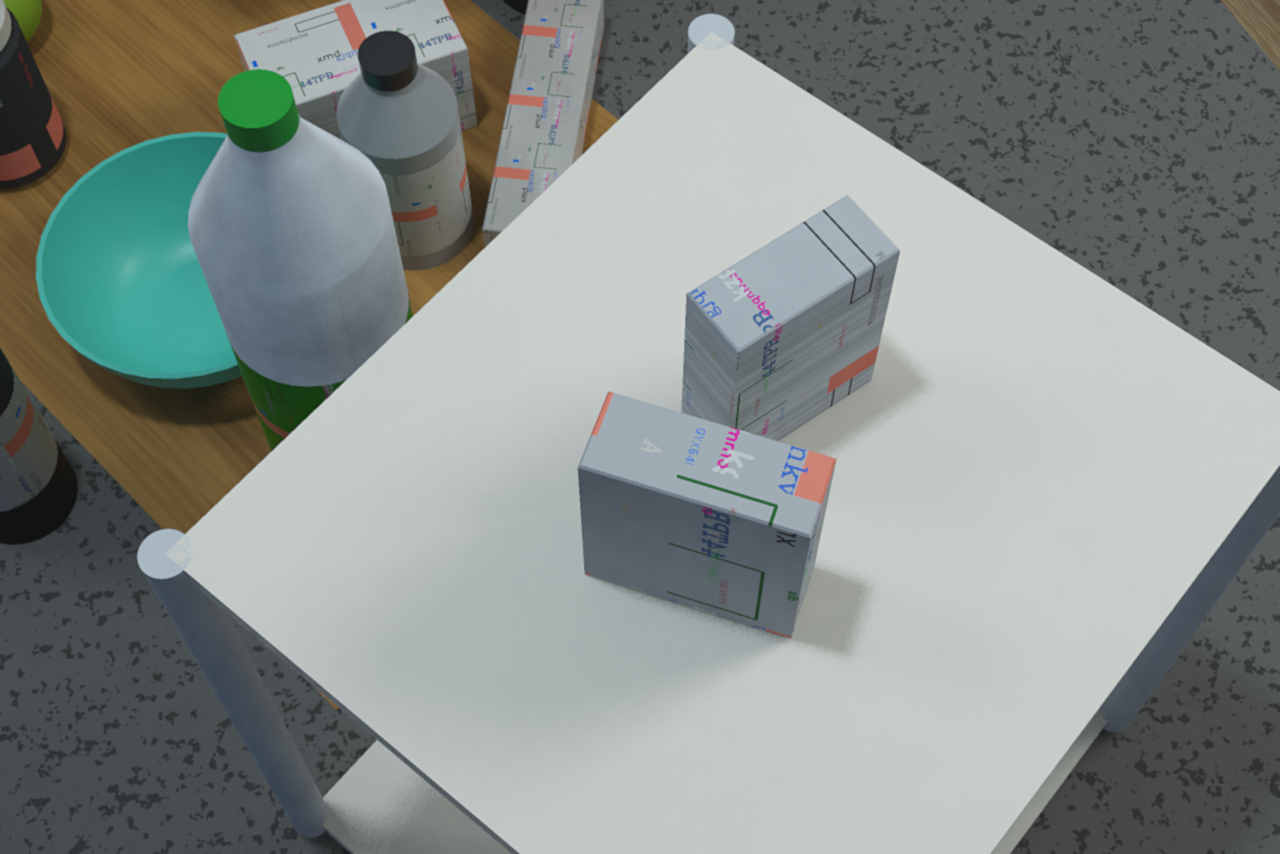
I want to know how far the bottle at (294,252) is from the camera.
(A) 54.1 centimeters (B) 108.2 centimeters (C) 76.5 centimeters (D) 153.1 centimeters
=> C
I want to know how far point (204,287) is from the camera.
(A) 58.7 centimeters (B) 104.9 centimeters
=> B
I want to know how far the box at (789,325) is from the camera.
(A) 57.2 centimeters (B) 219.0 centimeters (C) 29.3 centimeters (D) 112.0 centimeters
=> A
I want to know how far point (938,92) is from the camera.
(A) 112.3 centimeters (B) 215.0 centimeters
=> A
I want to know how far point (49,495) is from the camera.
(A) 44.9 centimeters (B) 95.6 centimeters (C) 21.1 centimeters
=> B
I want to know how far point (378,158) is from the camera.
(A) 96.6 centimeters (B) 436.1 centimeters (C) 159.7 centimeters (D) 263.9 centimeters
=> A
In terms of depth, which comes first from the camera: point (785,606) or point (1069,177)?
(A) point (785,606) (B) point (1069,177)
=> A
